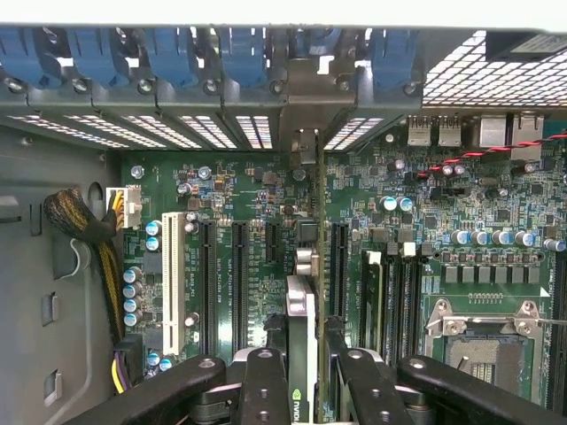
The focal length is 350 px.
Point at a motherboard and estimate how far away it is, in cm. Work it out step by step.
Location: (438, 258)
Edge pixels: (124, 245), (554, 273)
Size in pixels = sqrt((554 - 124)^2 + (273 - 245)^2) = 431 px
True size ≈ 27.7 cm
Distance = focal length * true size / size in pixels = 350 * 27.7 / 431 = 22.5 cm
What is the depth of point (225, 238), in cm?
22.0
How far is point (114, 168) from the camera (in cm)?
21.8
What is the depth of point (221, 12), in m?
0.066
